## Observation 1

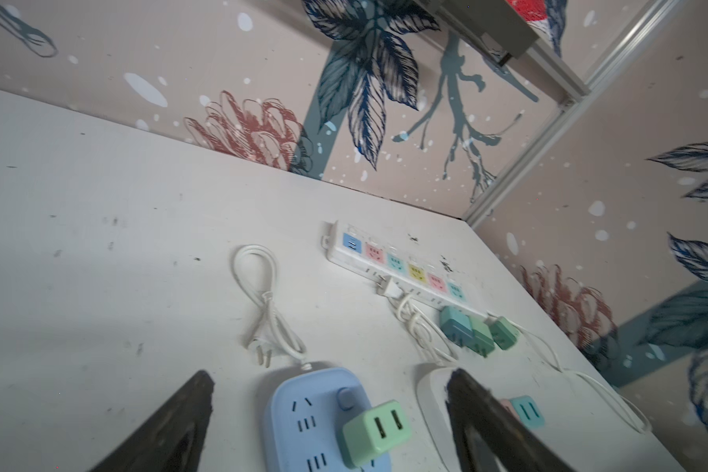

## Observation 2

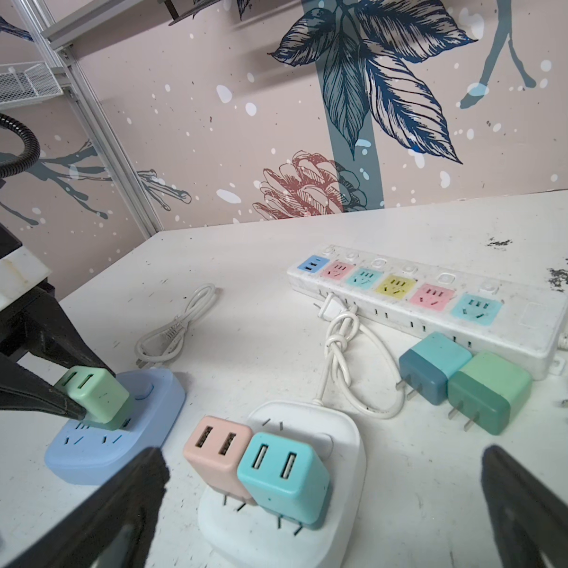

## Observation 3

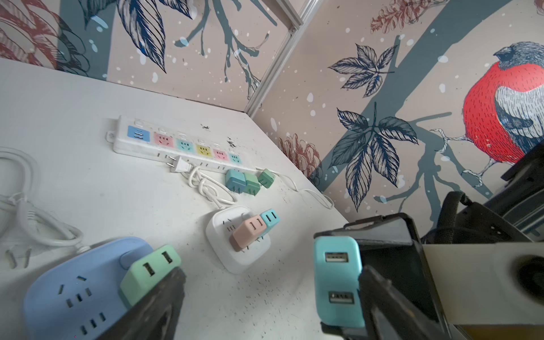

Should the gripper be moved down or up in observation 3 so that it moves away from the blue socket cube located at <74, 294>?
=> up
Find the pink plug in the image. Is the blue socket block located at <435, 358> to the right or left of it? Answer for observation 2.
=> right
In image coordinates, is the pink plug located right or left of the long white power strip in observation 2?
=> left
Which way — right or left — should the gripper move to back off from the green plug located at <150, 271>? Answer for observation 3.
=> right
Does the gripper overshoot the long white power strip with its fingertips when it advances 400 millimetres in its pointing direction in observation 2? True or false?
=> true
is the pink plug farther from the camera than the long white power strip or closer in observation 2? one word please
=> closer
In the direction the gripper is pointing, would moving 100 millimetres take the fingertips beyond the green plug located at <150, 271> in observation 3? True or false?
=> true
